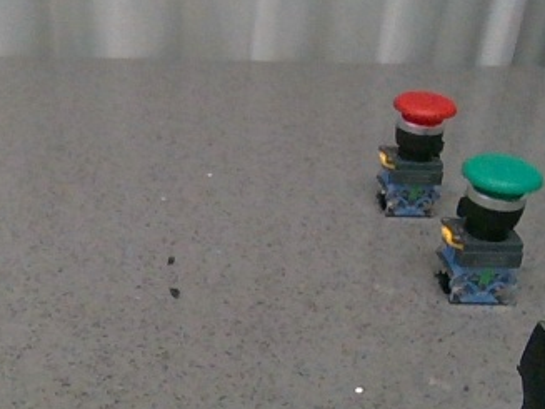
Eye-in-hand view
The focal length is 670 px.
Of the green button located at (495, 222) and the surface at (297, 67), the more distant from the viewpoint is the surface at (297, 67).
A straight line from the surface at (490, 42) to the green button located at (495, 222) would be 47.1 centimetres long.
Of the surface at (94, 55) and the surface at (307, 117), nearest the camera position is the surface at (307, 117).
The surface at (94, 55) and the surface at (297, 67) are 22.8 centimetres apart.
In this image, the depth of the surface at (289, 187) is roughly 48.2 centimetres.
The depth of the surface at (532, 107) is 66.8 centimetres.
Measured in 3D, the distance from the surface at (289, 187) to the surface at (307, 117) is 14.1 centimetres.
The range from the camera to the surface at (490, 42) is 76.6 centimetres.
